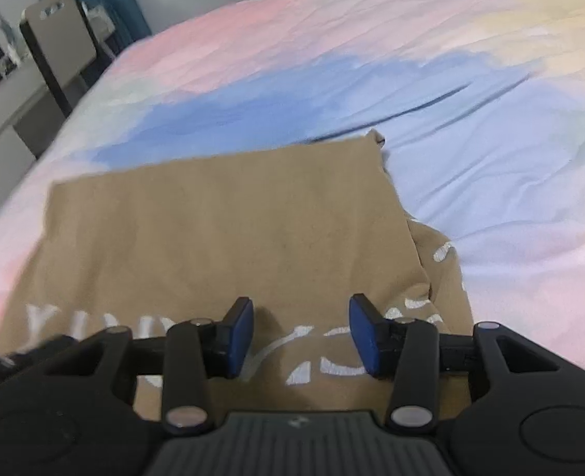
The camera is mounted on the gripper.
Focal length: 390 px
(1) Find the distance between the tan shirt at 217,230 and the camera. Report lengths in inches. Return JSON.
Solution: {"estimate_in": 7.5}
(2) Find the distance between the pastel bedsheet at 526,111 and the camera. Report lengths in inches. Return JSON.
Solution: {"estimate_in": 9.3}
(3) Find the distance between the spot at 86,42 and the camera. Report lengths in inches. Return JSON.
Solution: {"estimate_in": 50.1}
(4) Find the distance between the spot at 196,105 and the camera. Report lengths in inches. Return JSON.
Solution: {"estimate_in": 16.3}
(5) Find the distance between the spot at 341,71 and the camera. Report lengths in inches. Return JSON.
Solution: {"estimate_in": 13.8}
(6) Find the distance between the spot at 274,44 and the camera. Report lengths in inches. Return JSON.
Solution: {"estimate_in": 18.0}
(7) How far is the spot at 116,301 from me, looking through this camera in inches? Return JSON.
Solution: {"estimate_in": 7.0}
